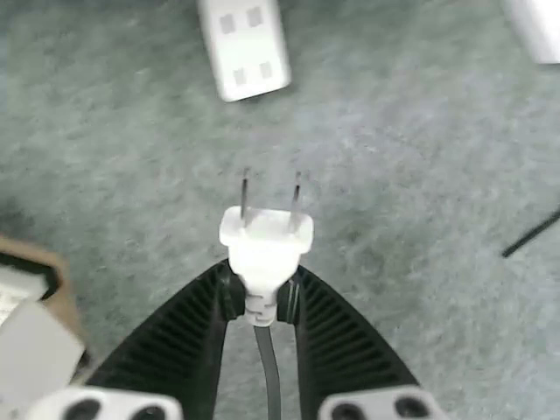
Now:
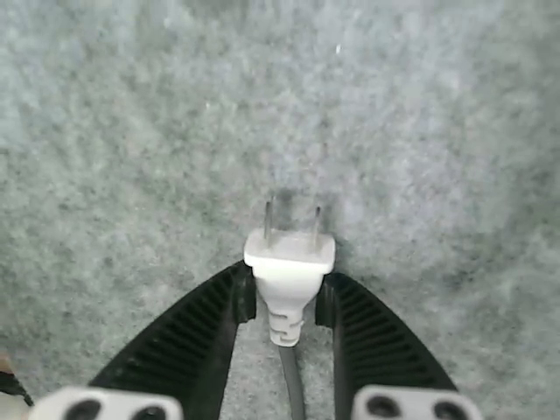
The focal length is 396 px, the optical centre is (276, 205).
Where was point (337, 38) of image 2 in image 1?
[283, 105]
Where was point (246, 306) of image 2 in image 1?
on the gripper
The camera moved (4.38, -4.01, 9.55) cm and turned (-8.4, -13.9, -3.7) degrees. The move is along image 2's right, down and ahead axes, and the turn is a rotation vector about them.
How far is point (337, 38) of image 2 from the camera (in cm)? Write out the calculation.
Same point in image 1: (283, 105)
Lens distortion: small
Without the rotation = (283, 105) rotated by (8.4, 13.9, 3.7) degrees = (394, 39)
Shift in x = 394 - 337 = 57 px
Pixels from centre = 394 - 276 = 118 px
Depth = (focal length * move right - pixels from centre * move ahead) / shift = (396 * 4.38 - 118 * 9.55) / 57 = (1734.48 - 1126.9) / 57 = 607.58 / 57 = 10.7 cm
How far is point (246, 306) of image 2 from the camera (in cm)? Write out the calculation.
Same point in image 1: it moves with the camera, so can't triangulate
Depth by eye: about 11.8 cm
